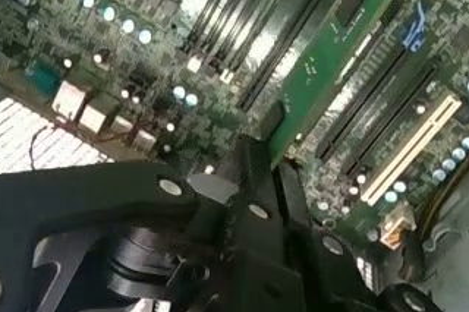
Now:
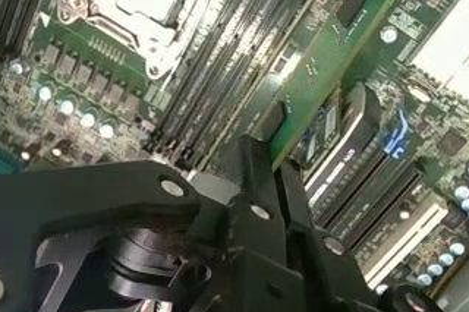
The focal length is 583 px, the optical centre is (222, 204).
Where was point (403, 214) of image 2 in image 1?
[419, 109]
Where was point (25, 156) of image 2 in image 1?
[68, 63]
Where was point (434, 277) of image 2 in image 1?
[448, 172]
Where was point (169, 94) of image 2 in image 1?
[204, 0]
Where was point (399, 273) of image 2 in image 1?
[415, 170]
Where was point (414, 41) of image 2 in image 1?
out of view
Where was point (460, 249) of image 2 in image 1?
out of view
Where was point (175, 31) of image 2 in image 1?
out of view
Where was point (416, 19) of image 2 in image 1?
out of view
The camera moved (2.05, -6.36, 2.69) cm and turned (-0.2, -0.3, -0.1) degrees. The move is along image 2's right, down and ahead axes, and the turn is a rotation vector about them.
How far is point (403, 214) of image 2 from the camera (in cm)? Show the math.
Match in image 1: (419, 109)
Lens distortion: small
Corrected for the turn = (419, 109) rotated by (0.2, 0.3, 0.1) degrees = (423, 107)
Shift in y = 107 - 214 = -107 px
Pixels from centre = 107 - 204 = -97 px
Depth = (focal length · move down - pixels from centre · move ahead) / shift = (583 · (-6.36) - (-97) · 2.69) / (-107) = (-3707.88 - (-260.93)) / (-107) = -3446.95 / (-107) = 32.2 cm
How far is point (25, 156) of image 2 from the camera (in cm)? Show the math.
Match in image 1: (68, 63)
Lens distortion: small
Corrected for the turn = (68, 63) rotated by (0.2, 0.3, 0.1) degrees = (71, 61)
Shift in y = 61 - 156 = -95 px
Pixels from centre = 61 - 204 = -143 px
Depth = (focal length · move down - pixels from centre · move ahead) / shift = (583 · (-6.36) - (-143) · 2.69) / (-95) = (-3707.88 - (-384.67)) / (-95) = -3323.21 / (-95) = 35.0 cm
